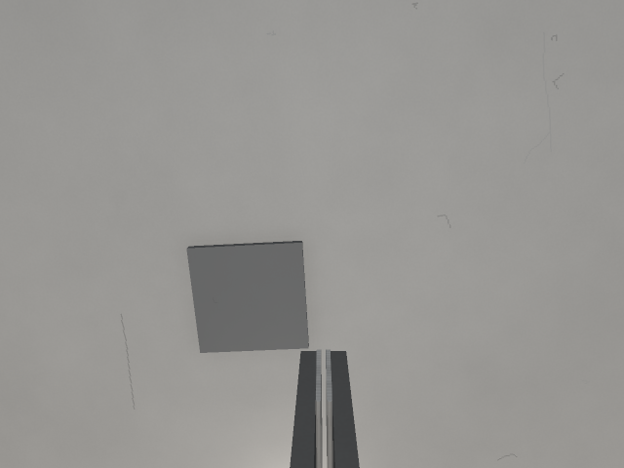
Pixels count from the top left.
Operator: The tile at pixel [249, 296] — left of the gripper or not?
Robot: yes
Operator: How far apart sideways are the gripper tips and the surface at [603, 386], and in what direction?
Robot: 5.0 inches right
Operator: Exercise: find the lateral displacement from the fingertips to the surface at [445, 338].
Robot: 2.1 inches right
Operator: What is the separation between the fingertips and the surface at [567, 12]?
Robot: about 6.3 inches
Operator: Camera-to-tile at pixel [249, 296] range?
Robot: about 7.3 inches
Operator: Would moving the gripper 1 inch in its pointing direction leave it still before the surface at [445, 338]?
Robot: yes
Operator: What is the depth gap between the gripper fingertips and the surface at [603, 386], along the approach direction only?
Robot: about 3.2 inches
